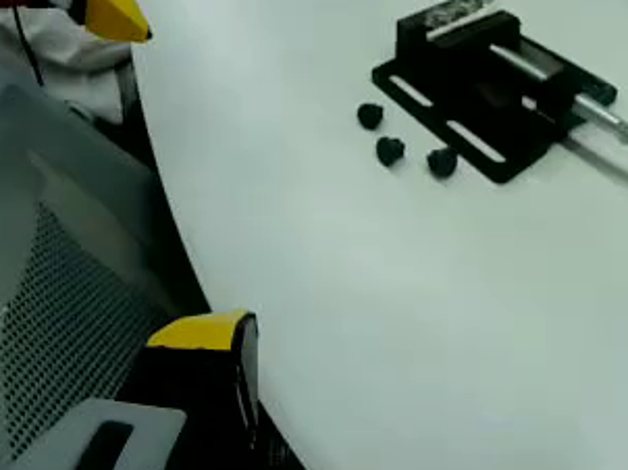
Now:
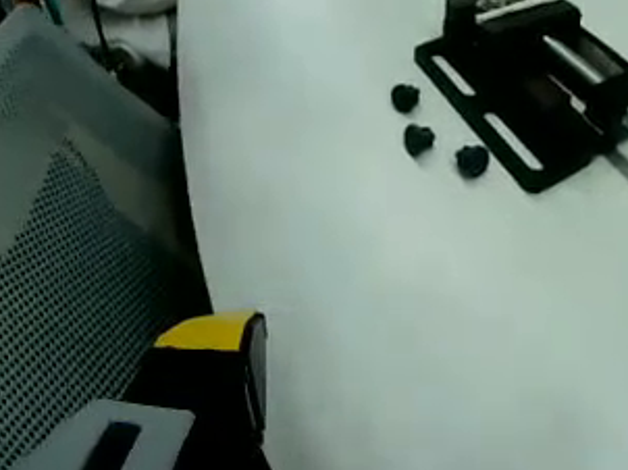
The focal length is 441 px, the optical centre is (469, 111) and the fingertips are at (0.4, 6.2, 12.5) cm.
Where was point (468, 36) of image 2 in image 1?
[419, 54]
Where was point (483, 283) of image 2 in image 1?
[468, 267]
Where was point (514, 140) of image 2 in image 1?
[476, 139]
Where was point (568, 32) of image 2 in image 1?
[510, 39]
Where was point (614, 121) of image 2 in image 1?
[563, 112]
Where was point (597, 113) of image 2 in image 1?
[547, 107]
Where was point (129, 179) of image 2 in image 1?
[115, 221]
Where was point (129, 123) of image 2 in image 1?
[109, 168]
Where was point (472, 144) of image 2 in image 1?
[439, 148]
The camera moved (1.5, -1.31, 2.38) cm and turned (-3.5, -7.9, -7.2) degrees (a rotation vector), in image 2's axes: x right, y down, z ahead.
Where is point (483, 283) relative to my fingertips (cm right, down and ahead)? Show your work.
In image 1: (468, 267)
Lens distortion: small
Corrected for the turn = (468, 267) rotated by (3.5, 7.9, 7.2) degrees = (511, 241)
Shift in y = 241 - 283 = -42 px
Pixels from centre = 241 - 111 = 130 px
Depth = (focal length * move down - pixels from centre * move ahead) / shift = (441 * (-1.31) - 130 * 2.38) / (-42) = (-577.71 - 309.4) / (-42) = -887.11 / (-42) = 21.1 cm
Right of the camera ≈ 0.7 cm
Down from the camera ≈ 8.7 cm
From the fingertips = (right, down, depth) - fingertips = (0.7, 8.7, 21.1) - (0.4, 6.2, 12.5) = (0.3, 2.5, 8.6) cm
Between the fingers? no
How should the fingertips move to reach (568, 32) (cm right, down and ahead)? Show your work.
In image 1: (510, 39)
Lens distortion: too large to triangulate
Depth by eye ≈ 31.0 cm
Right of the camera ≈ 7.1 cm
Down from the camera ≈ -5.7 cm
From the fingertips = (right, down, depth) - fingertips = (7.1, -5.7, 31.0) - (0.4, 6.2, 12.5) = (6.7, -11.9, 18.5) cm
Between the fingers? no
